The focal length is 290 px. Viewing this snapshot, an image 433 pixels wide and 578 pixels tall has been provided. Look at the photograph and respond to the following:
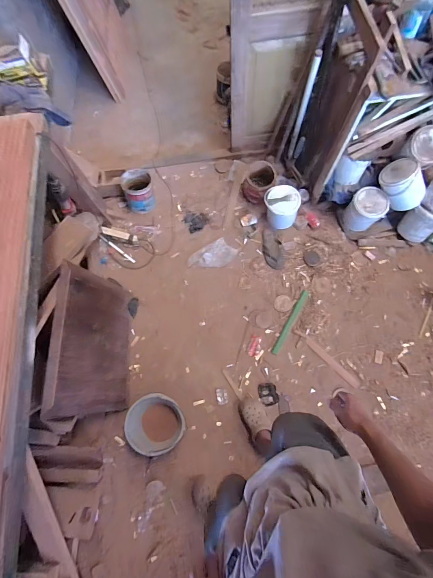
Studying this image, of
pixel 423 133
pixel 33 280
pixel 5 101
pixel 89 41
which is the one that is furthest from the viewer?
pixel 89 41

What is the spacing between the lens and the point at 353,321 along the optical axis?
162.2 centimetres

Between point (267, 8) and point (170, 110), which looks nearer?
point (267, 8)

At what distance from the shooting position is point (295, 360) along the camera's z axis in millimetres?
1530

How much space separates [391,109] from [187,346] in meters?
1.524

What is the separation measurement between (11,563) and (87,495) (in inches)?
20.98

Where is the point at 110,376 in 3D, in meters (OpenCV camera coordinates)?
(-0.519, 0.429, 1.417)

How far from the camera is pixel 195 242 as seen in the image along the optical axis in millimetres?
1799

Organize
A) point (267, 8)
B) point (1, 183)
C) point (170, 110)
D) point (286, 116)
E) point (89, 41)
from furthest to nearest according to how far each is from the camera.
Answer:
point (170, 110) > point (89, 41) > point (286, 116) > point (267, 8) > point (1, 183)

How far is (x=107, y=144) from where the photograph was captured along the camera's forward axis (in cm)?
237.0

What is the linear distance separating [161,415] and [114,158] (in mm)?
2018

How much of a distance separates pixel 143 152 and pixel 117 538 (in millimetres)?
2496

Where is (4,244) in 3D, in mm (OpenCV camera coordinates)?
(-603, -127, 822)

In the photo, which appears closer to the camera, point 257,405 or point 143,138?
point 257,405

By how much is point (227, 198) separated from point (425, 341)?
1412mm

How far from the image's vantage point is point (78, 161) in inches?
64.23

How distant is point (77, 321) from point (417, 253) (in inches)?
75.40

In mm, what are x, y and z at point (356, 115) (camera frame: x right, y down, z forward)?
(611, -754, 1257)

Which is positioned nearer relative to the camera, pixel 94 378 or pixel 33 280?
pixel 33 280

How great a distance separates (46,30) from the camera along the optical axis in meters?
1.970

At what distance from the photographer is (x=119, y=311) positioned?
5.053ft

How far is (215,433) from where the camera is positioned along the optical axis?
4.737 feet

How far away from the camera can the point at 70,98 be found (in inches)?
86.80
